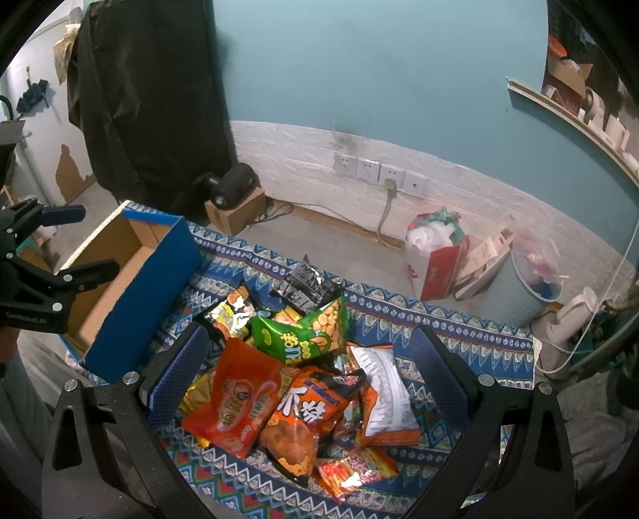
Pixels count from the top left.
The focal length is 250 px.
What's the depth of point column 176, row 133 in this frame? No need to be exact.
74 centimeters
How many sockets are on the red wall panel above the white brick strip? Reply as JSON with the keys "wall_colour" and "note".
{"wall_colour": "blue", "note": "The wall above the white brick strip is blue, not red, and the sockets are on the white brick strip itself."}
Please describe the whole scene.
A pile of colourful snack-style packets lies on a patterned cloth, between the two jaws of a black gripper. An open, empty-looking box sits to the left, and a bin and a bag or box of rubbish stand near the wall on the right. Behind them is a wall with power sockets, and a large dark cover hangs at the upper left.
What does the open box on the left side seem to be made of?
It seems to be made of cardboard.
